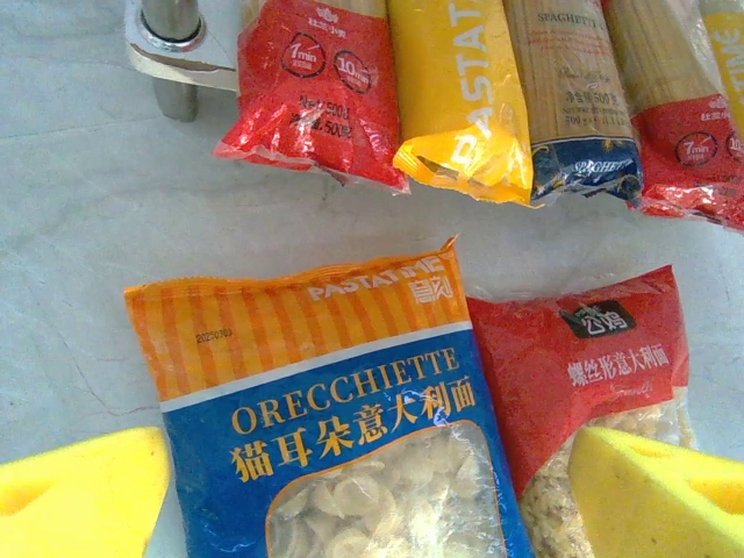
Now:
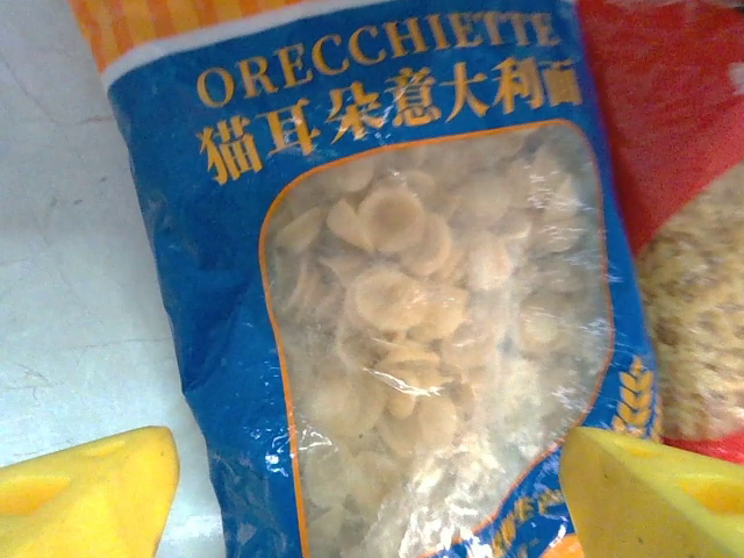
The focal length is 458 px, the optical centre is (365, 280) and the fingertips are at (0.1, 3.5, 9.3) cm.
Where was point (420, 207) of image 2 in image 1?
[374, 485]
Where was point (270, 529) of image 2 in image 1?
out of view
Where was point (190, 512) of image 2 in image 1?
out of view
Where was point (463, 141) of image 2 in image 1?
[402, 440]
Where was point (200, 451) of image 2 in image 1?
out of view
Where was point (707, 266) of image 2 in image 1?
[568, 500]
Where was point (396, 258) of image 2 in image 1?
[359, 519]
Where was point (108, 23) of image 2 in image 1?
[173, 374]
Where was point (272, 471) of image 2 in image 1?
out of view
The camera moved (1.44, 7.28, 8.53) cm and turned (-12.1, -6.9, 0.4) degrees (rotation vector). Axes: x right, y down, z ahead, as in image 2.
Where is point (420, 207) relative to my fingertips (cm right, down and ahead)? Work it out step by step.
Match in image 1: (374, 485)
Lens distortion: small
Without the rotation = (374, 485) rotated by (12.1, 6.9, -0.4) degrees = (428, 378)
Disparity in y = 378 - 207 = 171 px
Pixels from centre = 378 - 280 = 98 px
Depth = (focal length * move down - pixels from centre * move ahead) / disparity = (458 * 7.28 - 98 * 8.53) / 171 = (3334.24 - 835.94) / 171 = 2498.3 / 171 = 14.6 cm
Right of the camera = (x - centre x) * depth / focal length = (420 - 365) * 14.6 / 458 = 1.8 cm
Down from the camera = (y - centre y) * depth / focal length = (207 - 280) * 14.6 / 458 = -2.3 cm
Offset = (right, down, depth) - fingertips = (1.8, -2.3, 14.6) - (0.1, 3.5, 9.3) = (1.7, -5.8, 5.3) cm
Between the fingers? no
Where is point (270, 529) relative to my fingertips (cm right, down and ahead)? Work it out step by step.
Match in image 1: out of view, so can't triangulate
Depth by eye ≈ 13.8 cm
Right of the camera = (x - centre x) * depth / focal length = (270 - 365) * 13.8 / 458 = -2.9 cm
Down from the camera = (y - centre y) * depth / focal length = (529 - 280) * 13.8 / 458 = 7.5 cm
Offset = (right, down, depth) - fingertips = (-2.9, 7.5, 13.8) - (0.1, 3.5, 9.3) = (-3.0, 4.0, 4.5) cm
Between the fingers? no
